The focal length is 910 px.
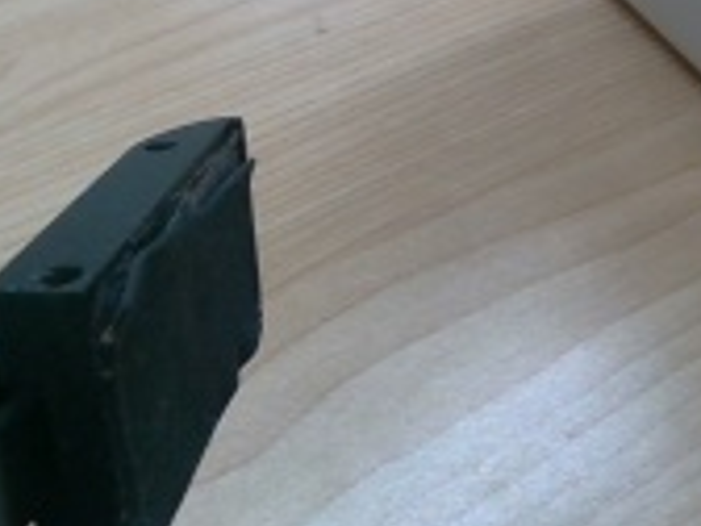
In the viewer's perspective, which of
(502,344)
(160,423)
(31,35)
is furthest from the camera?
(31,35)

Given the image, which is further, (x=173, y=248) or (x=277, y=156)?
(x=277, y=156)

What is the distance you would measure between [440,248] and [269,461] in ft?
0.187

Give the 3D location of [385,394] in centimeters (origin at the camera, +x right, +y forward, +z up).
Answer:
(0.8, 18.4, -2.6)

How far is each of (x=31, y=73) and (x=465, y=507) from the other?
15.7 cm

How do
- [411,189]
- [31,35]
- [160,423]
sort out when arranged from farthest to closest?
[31,35] > [411,189] > [160,423]

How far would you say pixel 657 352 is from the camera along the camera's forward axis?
180mm

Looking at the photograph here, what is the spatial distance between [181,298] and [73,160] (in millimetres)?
147

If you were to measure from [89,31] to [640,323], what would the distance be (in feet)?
0.534

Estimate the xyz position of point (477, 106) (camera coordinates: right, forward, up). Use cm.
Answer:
(3.2, 22.0, 3.9)

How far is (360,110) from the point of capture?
0.224m

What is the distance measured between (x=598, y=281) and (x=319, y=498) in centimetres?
7.2

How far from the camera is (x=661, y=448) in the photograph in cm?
17.0

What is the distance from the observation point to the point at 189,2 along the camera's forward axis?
25.2cm

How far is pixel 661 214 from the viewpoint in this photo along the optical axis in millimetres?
197

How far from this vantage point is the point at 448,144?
8.47 inches

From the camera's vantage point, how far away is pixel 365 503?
174 millimetres

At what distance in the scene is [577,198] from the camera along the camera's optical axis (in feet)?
0.663

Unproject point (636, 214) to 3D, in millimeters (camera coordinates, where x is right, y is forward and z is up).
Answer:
(65, 198, 11)

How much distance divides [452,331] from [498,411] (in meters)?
0.020

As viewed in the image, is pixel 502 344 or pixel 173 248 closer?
pixel 173 248

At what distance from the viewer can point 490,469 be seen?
0.173 m
